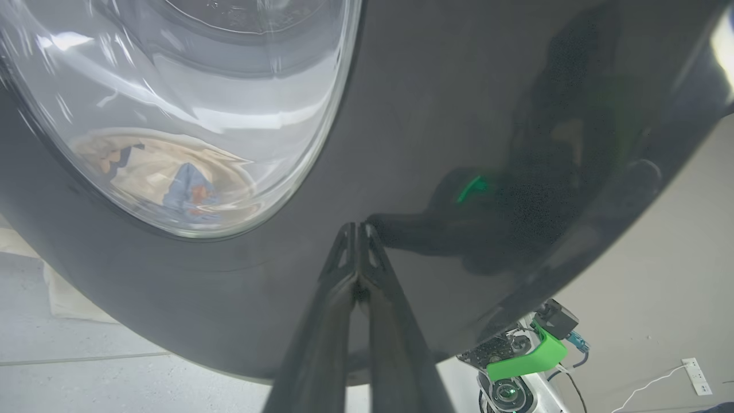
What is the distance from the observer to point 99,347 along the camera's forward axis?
1.377ft

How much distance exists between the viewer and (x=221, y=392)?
0.53 meters

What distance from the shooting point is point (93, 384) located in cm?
39.6

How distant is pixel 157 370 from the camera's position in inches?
18.46

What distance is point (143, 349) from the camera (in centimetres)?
46.6

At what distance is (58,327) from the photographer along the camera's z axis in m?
0.39

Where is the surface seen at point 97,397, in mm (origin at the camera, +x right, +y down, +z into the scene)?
(-408, 296, 393)

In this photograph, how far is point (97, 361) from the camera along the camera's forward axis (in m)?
0.41

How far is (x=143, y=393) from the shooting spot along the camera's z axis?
44.0cm

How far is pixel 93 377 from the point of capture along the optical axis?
0.40 metres
